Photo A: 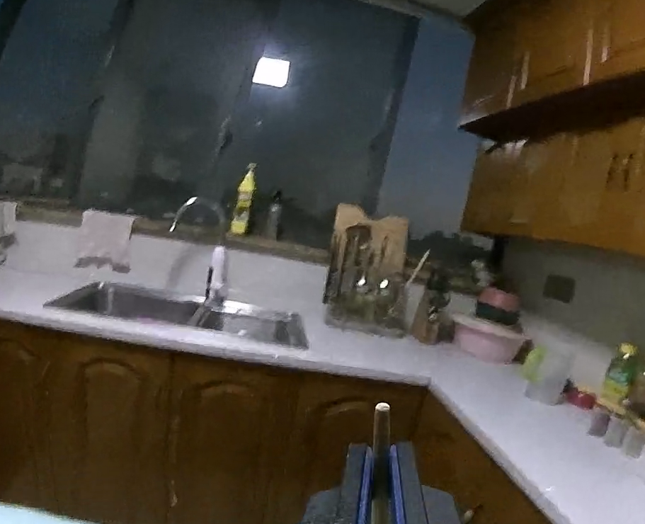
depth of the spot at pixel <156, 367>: 1.086 meters
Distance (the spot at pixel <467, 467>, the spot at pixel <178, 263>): 1.238 meters
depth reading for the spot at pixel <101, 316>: 1.136 meters
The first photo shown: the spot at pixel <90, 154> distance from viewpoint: 1.691 meters
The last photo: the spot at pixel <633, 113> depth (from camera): 0.876 meters
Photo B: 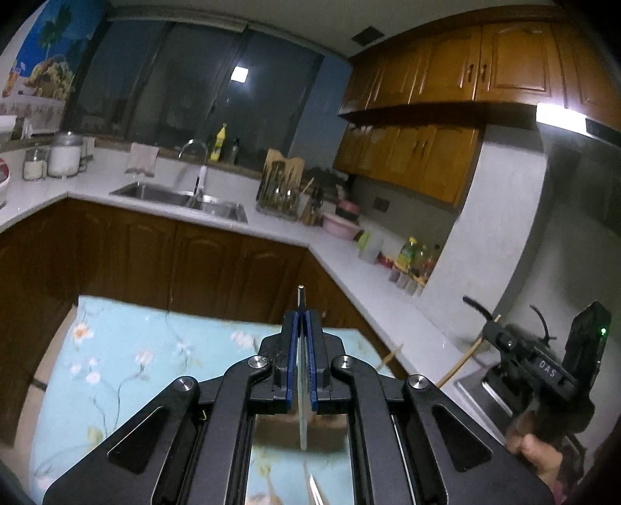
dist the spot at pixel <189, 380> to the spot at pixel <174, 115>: 1.923 meters
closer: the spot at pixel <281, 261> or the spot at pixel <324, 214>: the spot at pixel <281, 261>
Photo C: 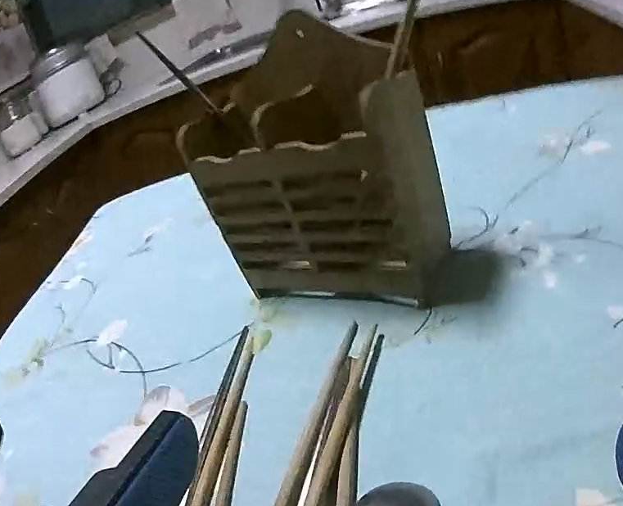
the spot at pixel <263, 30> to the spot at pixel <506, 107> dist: 1.465 meters
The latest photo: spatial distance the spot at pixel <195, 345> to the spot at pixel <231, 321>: 0.032 meters
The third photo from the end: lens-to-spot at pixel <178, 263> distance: 1.607 meters
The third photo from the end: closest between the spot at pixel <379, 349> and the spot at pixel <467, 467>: the spot at pixel <467, 467>
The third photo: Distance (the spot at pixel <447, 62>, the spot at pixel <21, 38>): 2.016 meters
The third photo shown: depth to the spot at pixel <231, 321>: 0.368 meters
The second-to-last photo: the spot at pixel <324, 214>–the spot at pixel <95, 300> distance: 1.510 meters
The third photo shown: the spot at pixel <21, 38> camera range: 1.986 meters
